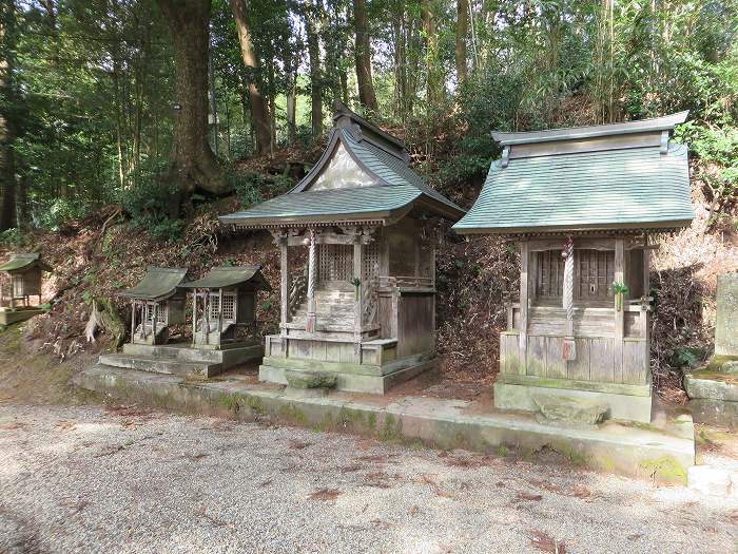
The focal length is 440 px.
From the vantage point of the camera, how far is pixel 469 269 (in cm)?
1081

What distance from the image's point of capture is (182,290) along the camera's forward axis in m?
9.14

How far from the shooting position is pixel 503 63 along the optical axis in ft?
45.3

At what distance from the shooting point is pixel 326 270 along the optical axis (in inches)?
333

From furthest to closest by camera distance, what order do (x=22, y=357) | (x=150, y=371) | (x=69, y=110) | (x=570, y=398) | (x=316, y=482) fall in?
(x=69, y=110) > (x=22, y=357) > (x=150, y=371) > (x=570, y=398) > (x=316, y=482)

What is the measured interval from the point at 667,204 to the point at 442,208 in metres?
3.68

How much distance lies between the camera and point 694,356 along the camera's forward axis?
7.83 metres

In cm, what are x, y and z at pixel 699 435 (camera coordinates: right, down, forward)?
(441, 211, 588)

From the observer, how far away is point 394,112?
16.3 meters

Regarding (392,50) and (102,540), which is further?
(392,50)

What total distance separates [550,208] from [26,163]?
61.0 feet

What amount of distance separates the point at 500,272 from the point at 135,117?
14.7 m

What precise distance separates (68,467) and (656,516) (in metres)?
6.29

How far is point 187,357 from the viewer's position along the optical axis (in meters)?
8.70

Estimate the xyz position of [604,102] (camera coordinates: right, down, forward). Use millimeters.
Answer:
(5994, -4425, 11227)

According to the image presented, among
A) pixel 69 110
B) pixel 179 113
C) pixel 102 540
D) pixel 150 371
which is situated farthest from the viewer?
pixel 69 110

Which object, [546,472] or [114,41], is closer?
[546,472]

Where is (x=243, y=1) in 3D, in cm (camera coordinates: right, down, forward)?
(-436, -951, 1526)

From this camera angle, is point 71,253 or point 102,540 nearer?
point 102,540

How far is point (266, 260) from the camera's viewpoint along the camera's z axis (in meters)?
12.5

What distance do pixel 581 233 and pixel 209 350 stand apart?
680cm

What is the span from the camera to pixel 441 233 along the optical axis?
9.65 m

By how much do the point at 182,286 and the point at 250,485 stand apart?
5340mm
